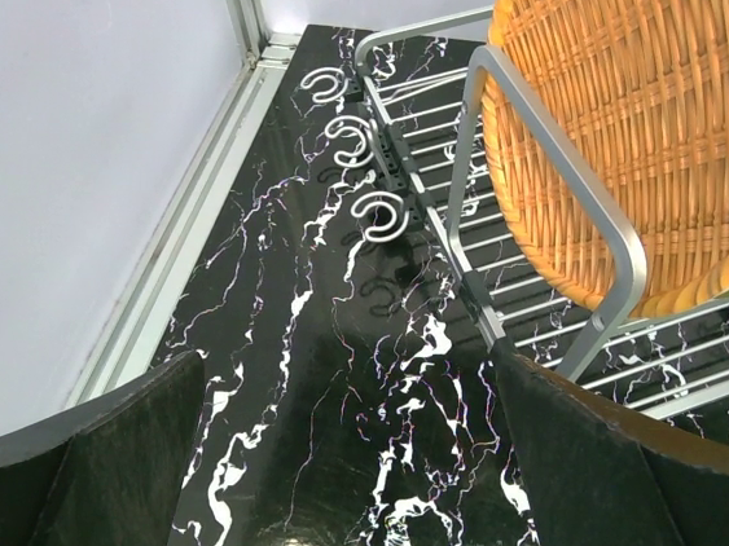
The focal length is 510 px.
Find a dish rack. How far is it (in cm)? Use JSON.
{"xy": [430, 163], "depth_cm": 52.6}
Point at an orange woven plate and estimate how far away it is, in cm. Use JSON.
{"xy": [654, 78], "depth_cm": 17.6}
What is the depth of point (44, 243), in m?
0.413
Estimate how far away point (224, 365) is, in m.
0.432
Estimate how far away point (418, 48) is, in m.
0.624
